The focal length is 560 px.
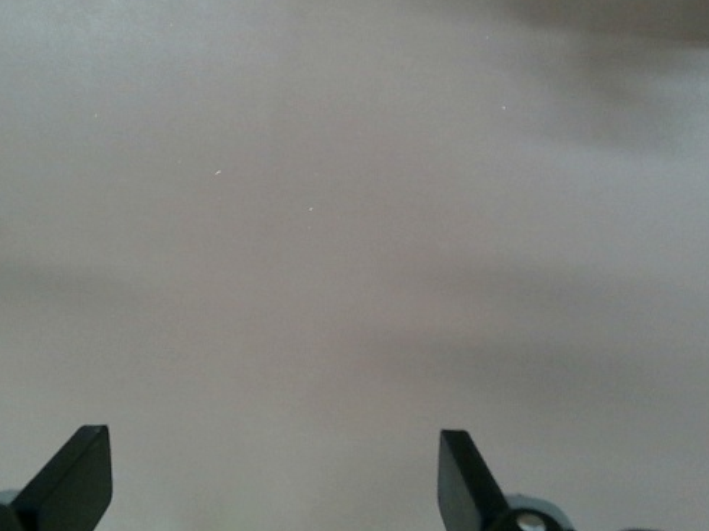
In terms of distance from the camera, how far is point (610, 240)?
0.574 metres

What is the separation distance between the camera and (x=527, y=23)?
51.7 cm

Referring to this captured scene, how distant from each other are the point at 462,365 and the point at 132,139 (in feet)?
1.342

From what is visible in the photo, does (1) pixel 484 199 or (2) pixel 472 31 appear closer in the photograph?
(2) pixel 472 31

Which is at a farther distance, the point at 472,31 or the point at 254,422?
the point at 254,422

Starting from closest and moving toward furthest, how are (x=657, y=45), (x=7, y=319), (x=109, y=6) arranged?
(x=109, y=6) → (x=657, y=45) → (x=7, y=319)

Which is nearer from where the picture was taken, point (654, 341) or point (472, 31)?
point (472, 31)

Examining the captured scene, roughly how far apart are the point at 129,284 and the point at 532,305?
0.416 m

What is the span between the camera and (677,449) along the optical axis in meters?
0.639

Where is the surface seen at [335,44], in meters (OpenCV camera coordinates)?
(-0.018, -0.208, 0.514)

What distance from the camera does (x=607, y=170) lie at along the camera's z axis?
55.6 centimetres

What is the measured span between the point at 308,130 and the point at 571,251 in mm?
289

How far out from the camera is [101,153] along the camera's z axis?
53.0cm

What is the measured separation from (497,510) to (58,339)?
57.5 cm

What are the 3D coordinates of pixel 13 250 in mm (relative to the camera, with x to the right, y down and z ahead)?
(-352, -15, 551)

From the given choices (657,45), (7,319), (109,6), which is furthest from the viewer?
(7,319)

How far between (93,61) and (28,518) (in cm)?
50.0

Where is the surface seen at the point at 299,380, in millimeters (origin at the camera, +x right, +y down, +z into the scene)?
(-59, 122, 600)

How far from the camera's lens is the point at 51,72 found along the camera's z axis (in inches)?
19.99

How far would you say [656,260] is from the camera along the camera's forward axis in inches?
22.89

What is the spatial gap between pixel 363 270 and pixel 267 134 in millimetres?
165

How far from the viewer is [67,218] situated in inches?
21.45

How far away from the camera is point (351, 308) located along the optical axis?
1.908 ft
